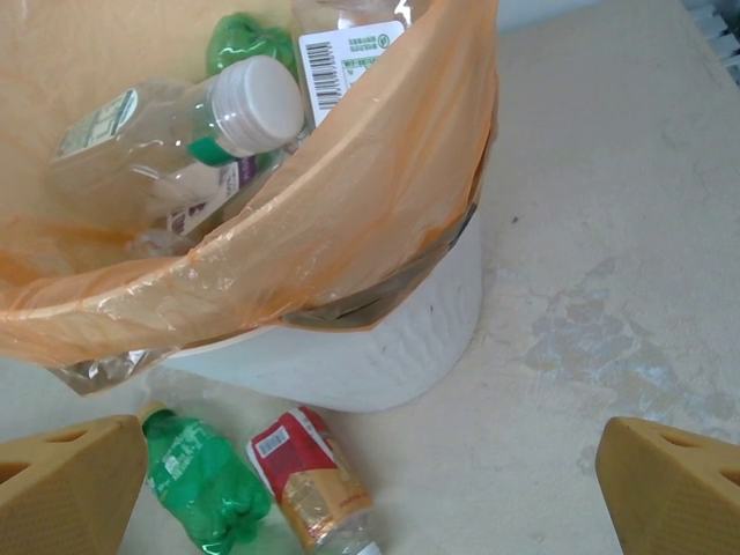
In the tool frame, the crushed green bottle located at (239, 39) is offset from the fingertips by 85 mm to the left, 76 mm up and 255 mm forward.
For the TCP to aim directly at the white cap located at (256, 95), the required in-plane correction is 52 mm to the left and 53 mm up.
